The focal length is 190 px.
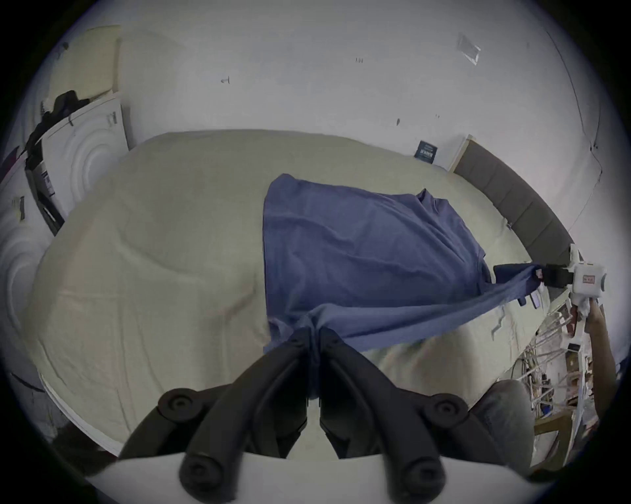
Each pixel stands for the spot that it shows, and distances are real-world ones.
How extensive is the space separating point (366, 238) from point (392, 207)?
0.149m

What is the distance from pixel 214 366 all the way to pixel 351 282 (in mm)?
227

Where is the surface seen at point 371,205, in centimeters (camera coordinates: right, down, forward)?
(12.8, -10.9, 41.1)

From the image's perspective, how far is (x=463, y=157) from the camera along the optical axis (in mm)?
969

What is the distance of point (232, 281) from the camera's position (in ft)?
0.836

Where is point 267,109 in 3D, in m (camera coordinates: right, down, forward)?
(-0.256, -0.750, 0.768)

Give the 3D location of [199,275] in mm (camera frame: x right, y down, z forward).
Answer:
(-175, 35, 246)

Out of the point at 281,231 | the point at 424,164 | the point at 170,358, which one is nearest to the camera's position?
the point at 170,358

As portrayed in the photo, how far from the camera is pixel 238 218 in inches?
13.13

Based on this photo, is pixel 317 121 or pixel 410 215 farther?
pixel 317 121

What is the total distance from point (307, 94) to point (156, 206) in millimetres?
888

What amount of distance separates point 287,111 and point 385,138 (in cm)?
61.0

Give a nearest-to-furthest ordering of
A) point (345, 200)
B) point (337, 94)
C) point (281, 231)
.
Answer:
point (281, 231), point (345, 200), point (337, 94)

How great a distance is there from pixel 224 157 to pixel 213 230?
346 mm

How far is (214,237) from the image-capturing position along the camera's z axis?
295mm

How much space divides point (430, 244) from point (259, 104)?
3.288 feet

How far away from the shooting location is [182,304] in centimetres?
21.3

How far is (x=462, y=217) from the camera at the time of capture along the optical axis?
57.3cm

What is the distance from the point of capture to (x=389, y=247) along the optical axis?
0.337 metres

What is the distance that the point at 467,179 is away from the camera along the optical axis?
95.7 cm

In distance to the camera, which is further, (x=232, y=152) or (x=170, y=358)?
(x=232, y=152)

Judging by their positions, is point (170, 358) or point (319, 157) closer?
point (170, 358)

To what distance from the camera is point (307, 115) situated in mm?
826
